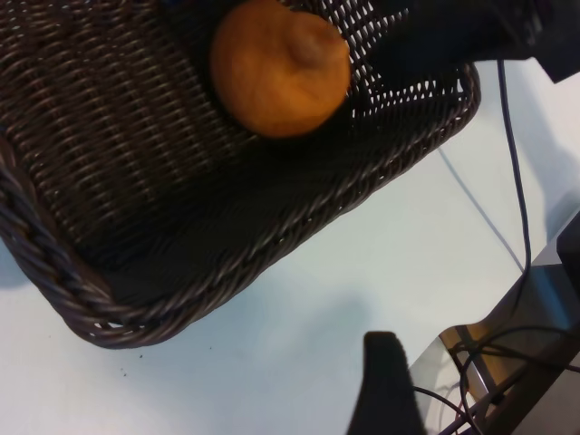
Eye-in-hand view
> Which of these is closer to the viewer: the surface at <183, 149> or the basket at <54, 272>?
basket at <54, 272>
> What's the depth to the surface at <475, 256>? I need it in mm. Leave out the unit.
311
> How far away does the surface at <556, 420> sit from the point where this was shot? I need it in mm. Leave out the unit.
288
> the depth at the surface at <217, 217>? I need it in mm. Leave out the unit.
198
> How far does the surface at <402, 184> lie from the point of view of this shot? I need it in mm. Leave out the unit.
280
